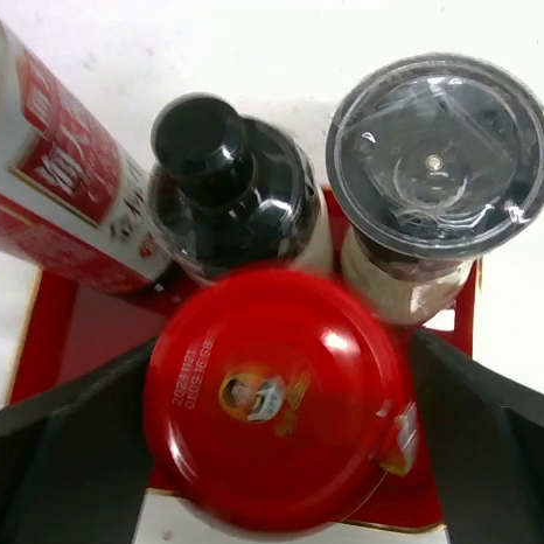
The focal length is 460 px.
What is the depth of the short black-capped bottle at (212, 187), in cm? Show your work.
Real size ≈ 5.5 cm
Edge pixels: (148, 194), (313, 178)
Size in the image = √((313 − 148)² + (194 − 178)²) = 166 px
Depth = focal length × real size / size in the image = 460 × 5.5 / 166 = 15.2 cm
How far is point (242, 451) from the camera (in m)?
0.108
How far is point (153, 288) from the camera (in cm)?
24.5
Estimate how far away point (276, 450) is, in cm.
10.8
